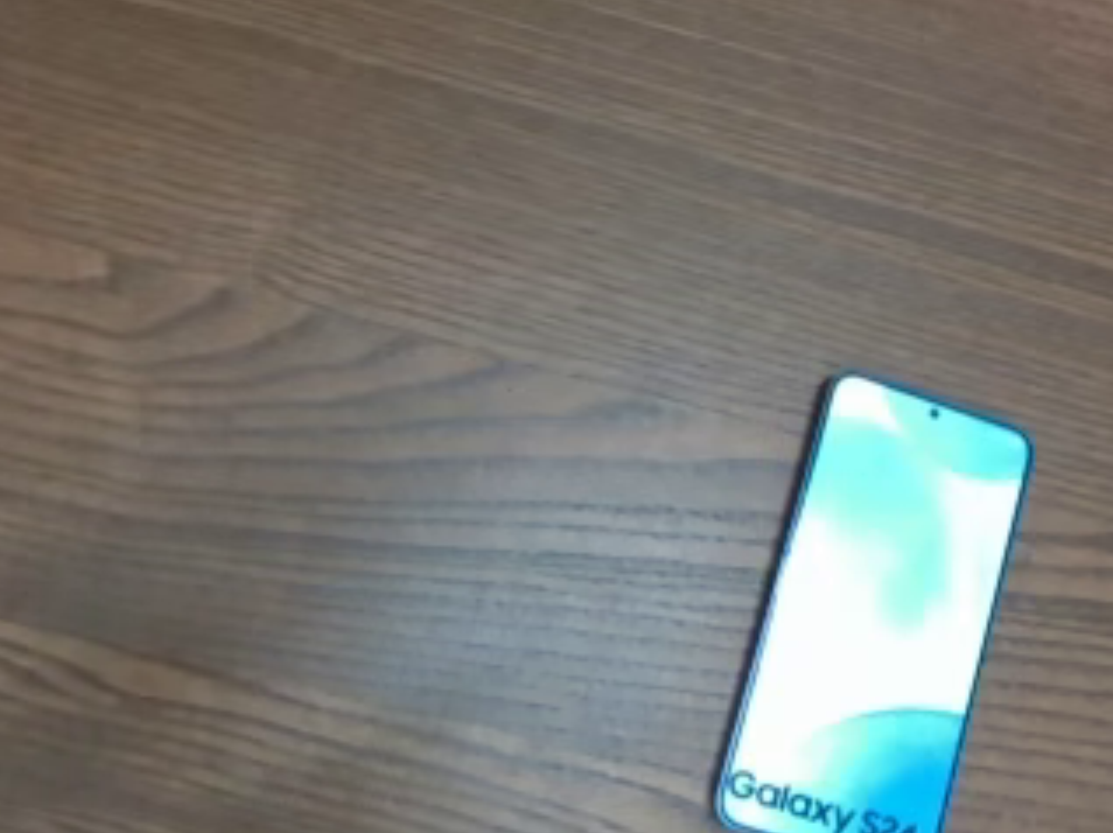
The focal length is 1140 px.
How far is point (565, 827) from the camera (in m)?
0.363
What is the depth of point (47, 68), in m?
0.375
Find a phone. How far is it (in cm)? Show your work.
Pixel: (838, 775)
Edge pixels: (772, 599), (982, 653)
Span in the image = √((982 − 772)² + (653 − 599)²) = 217 px
True span ≈ 7.4 cm
Depth = focal length × true span ÷ span in the image = 1140 × 7.4 ÷ 217 = 38.9 cm
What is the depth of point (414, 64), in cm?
39.0
